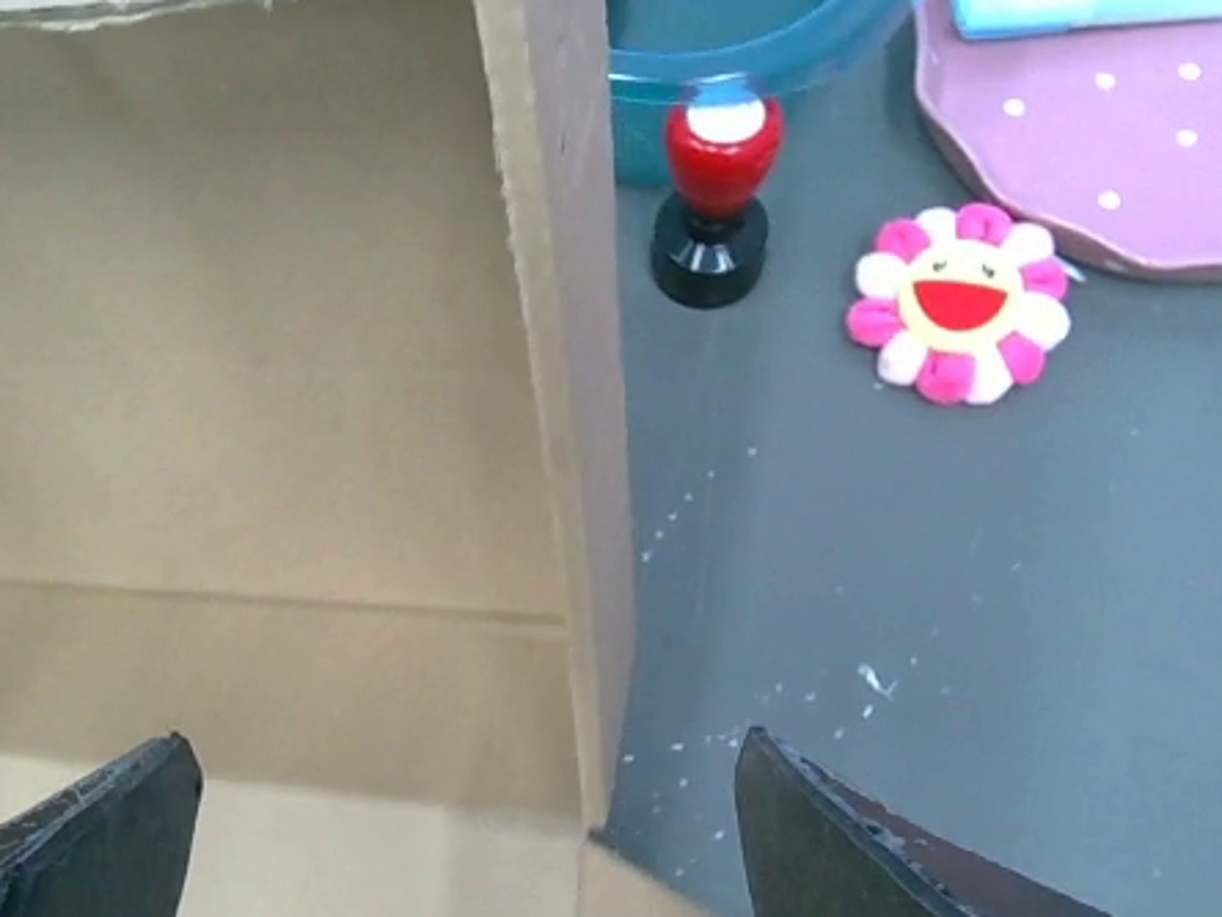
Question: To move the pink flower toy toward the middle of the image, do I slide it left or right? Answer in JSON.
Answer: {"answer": "left"}

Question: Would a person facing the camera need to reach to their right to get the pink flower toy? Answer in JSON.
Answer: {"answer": "no"}

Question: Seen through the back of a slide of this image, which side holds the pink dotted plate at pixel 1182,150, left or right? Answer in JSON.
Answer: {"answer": "left"}

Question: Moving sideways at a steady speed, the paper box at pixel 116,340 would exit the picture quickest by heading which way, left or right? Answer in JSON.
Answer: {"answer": "left"}

